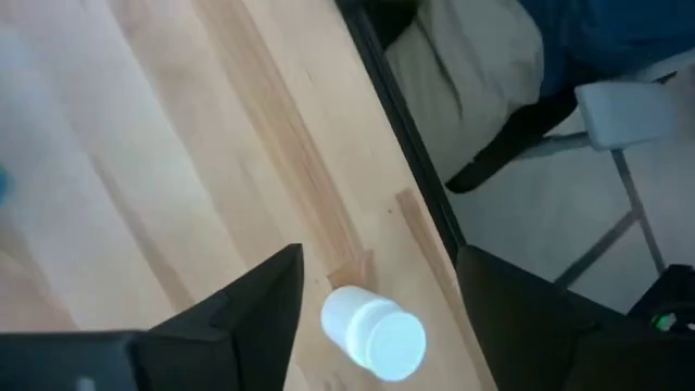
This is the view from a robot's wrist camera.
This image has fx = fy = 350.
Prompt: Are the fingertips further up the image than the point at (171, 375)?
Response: Yes.

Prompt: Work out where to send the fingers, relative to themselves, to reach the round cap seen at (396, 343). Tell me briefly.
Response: 14 mm to the right, 77 mm down and 49 mm forward.

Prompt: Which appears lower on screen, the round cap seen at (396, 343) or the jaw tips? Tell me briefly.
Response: In the image, the round cap seen at (396, 343) appears lower than the jaw tips.

